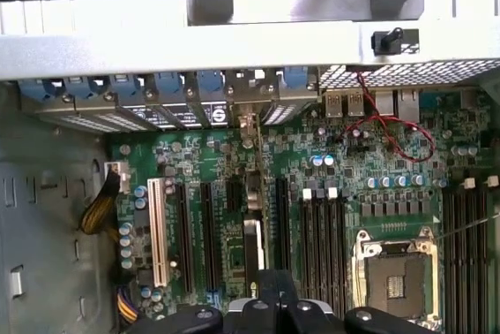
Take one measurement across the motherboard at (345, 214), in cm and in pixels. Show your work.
Real size ≈ 31.6 cm
Edges: (117, 214), (488, 214)
Apparent size = 488 - 117 = 371 px
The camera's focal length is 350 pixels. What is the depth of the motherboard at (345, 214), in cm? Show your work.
Distance from the camera = focal length * real size / apparent size = 350 * 31.6 / 371 = 29.8 cm
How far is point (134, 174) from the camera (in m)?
0.28
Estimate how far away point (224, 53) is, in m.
0.13
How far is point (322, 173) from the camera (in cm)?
29.0
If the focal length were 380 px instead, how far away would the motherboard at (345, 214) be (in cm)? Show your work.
Distance from the camera = focal length * real size / apparent size = 380 * 31.6 / 371 = 32.4 cm
